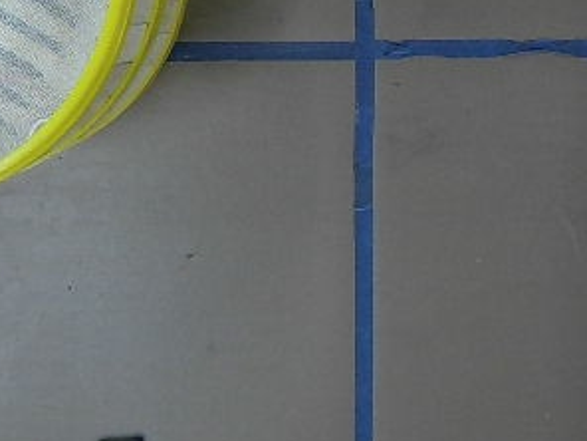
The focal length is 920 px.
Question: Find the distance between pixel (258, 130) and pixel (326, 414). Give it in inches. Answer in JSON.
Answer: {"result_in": 6.3}

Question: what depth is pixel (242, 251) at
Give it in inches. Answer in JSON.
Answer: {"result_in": 19.8}

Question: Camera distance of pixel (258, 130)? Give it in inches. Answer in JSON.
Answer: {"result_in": 19.1}

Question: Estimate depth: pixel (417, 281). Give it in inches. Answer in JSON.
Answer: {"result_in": 19.7}

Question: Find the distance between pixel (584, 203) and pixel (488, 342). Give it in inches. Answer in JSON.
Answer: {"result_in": 3.6}

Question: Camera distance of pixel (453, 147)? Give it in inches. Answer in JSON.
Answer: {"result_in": 19.0}

